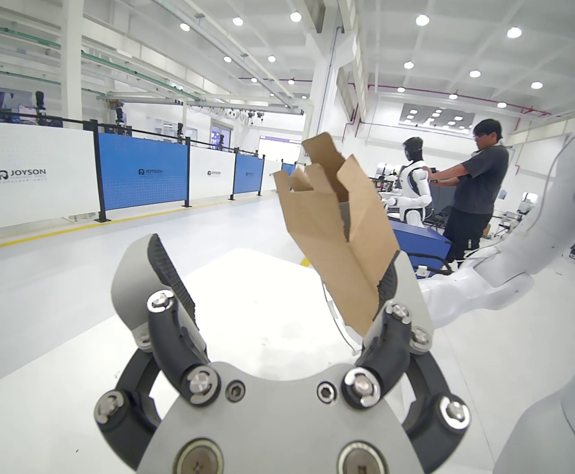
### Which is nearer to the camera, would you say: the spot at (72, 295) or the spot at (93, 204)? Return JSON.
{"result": "spot at (72, 295)"}

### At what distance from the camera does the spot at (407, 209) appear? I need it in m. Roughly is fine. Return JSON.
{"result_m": 2.3}

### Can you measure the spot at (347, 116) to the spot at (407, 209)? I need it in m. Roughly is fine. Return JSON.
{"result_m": 6.5}

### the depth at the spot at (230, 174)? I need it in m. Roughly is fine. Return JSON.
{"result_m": 4.6}

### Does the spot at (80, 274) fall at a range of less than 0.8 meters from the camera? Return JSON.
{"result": false}

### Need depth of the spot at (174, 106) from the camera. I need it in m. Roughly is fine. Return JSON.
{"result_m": 5.9}

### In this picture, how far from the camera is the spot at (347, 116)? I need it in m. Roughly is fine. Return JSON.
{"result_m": 7.3}

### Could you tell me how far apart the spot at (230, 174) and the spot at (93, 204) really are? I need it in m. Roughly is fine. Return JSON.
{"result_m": 2.6}

